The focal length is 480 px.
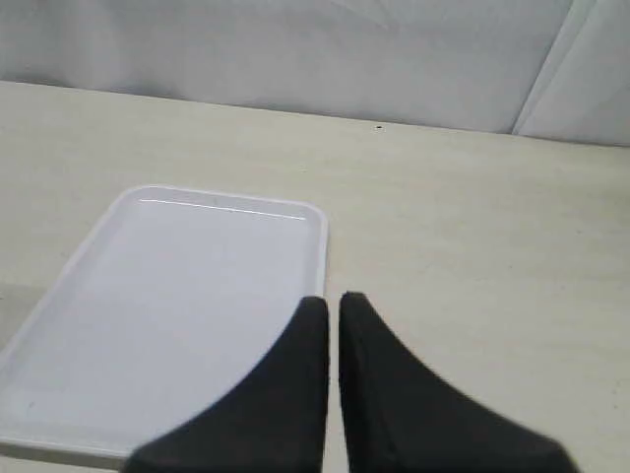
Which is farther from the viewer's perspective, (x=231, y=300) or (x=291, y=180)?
(x=291, y=180)

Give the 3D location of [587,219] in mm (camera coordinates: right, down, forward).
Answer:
(299, 2, 536)

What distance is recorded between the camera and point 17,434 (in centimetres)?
27.3

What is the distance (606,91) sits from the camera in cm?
63.1

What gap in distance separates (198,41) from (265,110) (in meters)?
0.124

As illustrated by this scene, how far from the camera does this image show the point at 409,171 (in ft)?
1.914

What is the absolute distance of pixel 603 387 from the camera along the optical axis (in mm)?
348

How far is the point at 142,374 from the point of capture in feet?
1.043

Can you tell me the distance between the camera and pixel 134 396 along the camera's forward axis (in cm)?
30.4

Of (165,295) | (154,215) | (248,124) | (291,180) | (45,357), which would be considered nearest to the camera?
(45,357)

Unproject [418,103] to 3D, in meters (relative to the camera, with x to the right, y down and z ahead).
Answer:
(0.143, -0.154, 0.663)

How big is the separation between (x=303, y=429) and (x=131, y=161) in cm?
52.9

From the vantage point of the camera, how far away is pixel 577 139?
0.676m

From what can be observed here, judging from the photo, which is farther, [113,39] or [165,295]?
[113,39]

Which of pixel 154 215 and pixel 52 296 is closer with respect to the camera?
pixel 52 296

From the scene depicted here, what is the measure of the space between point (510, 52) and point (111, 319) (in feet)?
1.793

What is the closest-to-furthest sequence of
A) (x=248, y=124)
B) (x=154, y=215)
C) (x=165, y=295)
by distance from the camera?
(x=165, y=295) → (x=154, y=215) → (x=248, y=124)

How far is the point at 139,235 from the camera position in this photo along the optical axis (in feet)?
1.423

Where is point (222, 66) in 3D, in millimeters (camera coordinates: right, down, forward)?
(-122, -203, 655)

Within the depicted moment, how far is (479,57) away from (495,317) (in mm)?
367

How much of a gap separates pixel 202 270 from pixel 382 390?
34.8 centimetres

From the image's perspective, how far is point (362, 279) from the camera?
416 millimetres

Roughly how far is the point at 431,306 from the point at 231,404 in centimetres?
34.9
